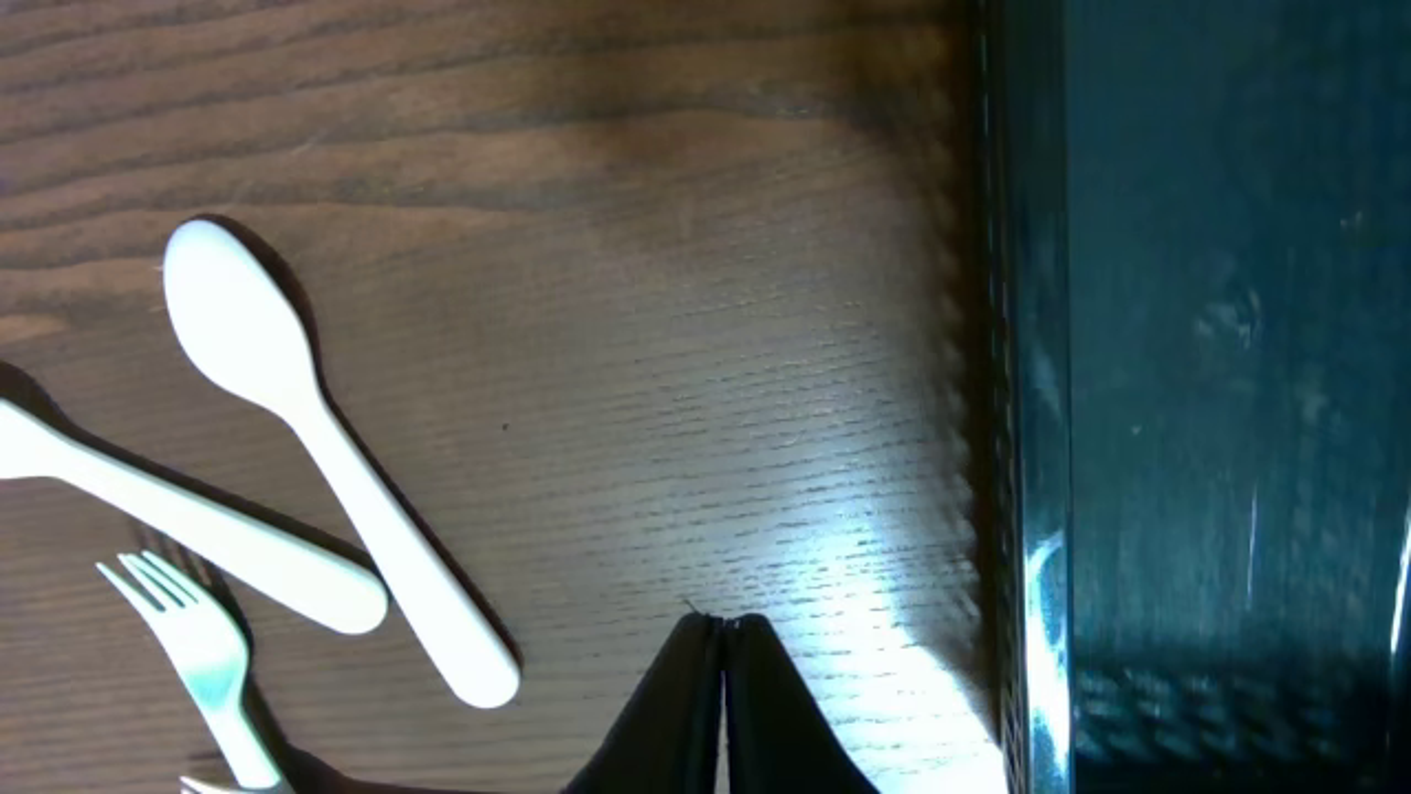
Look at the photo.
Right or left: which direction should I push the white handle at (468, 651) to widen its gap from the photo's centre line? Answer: Left.
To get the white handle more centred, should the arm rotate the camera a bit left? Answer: Yes.
